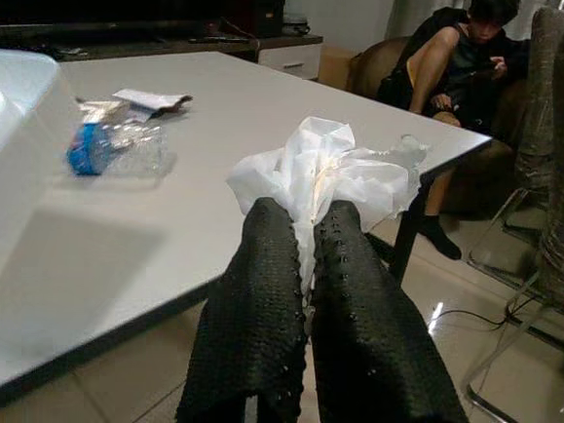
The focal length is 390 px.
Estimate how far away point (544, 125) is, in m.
1.177
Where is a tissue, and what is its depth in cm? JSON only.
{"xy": [324, 164], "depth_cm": 10.2}
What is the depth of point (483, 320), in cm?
115.7
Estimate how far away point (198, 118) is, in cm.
56.4
